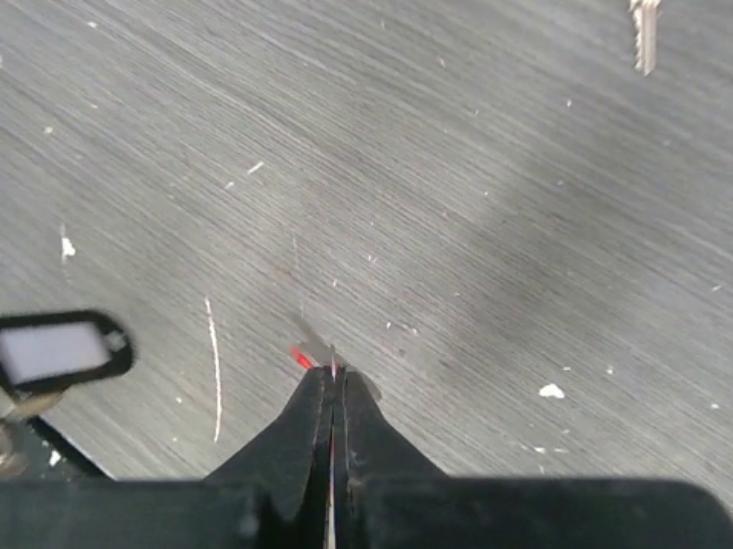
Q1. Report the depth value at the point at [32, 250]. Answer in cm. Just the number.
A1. 35.3

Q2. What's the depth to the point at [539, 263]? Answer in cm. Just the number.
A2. 28.1

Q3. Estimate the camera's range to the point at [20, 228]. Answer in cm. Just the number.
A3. 35.5

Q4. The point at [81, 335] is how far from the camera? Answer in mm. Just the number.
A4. 153

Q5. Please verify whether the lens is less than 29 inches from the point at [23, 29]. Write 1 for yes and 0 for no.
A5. 1

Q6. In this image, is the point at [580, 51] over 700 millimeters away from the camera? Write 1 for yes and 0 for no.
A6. 0

